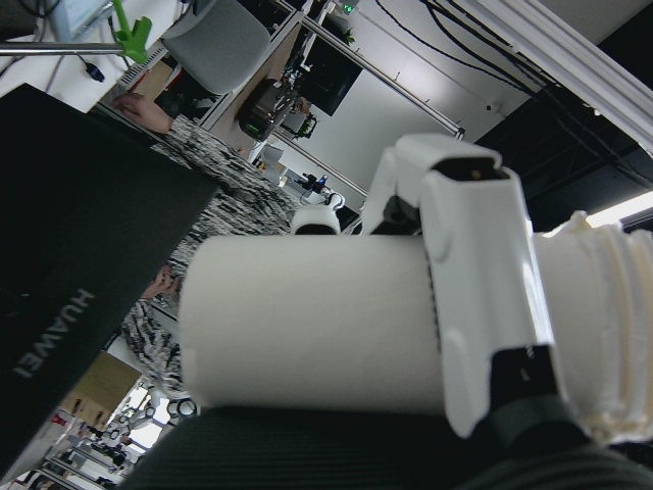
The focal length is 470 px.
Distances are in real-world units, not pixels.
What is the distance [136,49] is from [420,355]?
0.924 meters

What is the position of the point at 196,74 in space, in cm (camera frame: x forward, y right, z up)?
(155.5, -43.2, 57.4)

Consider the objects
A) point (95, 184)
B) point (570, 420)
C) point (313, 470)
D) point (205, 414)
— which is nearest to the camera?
point (570, 420)

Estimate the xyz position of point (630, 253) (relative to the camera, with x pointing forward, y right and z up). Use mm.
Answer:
(107, 69, -1)

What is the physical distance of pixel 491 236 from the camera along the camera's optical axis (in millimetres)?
95

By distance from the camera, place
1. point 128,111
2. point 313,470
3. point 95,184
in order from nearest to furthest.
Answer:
point 313,470, point 95,184, point 128,111

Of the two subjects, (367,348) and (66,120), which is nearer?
(367,348)

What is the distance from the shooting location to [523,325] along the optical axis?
8.9 cm

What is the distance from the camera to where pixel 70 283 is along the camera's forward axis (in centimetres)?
53.8

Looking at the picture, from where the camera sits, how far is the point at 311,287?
0.119 metres

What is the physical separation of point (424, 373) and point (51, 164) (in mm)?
621

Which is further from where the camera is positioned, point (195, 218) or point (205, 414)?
point (195, 218)

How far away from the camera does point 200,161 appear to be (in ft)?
4.242

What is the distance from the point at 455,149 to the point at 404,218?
0.027m

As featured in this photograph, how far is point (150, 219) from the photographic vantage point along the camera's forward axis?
1.947 feet

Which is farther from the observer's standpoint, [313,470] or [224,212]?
[224,212]

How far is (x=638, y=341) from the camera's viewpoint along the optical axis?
0.104 metres

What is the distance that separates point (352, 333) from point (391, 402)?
0.020 metres

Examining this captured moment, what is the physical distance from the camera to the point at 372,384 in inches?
4.44

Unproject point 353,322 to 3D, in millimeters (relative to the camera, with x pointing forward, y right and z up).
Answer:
(113, 6, -18)

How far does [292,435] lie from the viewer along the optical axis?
118 mm

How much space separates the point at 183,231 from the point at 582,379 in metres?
0.557

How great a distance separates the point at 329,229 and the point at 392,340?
125mm
